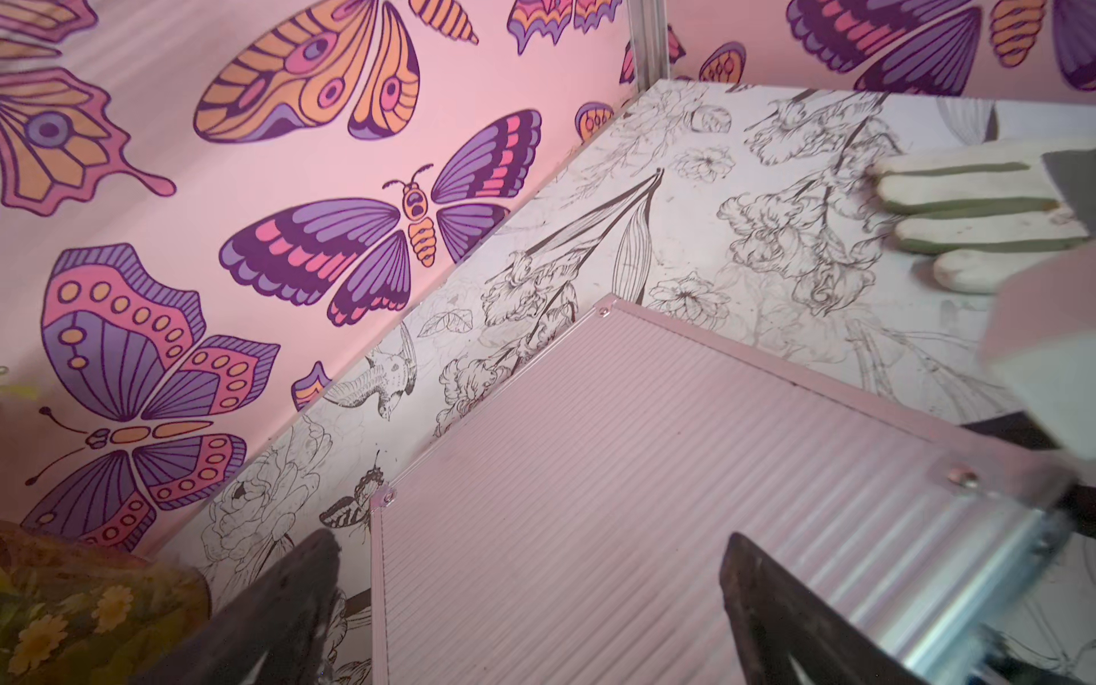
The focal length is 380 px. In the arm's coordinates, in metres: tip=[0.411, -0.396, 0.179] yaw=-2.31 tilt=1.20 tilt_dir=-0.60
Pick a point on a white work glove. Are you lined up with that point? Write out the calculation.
White work glove: pixel (972, 202)
Spot straight below the gripper: (606, 610)
Offset right in the picture ≈ 0.281 m
Offset up in the picture ≈ 0.219 m
Picture right, in the arm's axes = (cos(yaw), sin(yaw)) = (cos(-2.31), sin(-2.31)) = (-0.674, -0.739)
Picture up, in the arm's axes = (-sin(yaw), cos(yaw)) = (0.739, -0.674)
Move = offset right × picture right + offset up × picture up = 0.281 × (-0.674, -0.739) + 0.219 × (0.739, -0.674) = (-0.028, -0.355) m
Goal = tip + move = (0.411, -0.396) + (-0.028, -0.355) = (0.383, -0.751) m
Distance to move = √((-0.028)² + (-0.355)²) = 0.356 m
Lined up (within 0.02 m)? 0.356 ≥ 0.02, so no
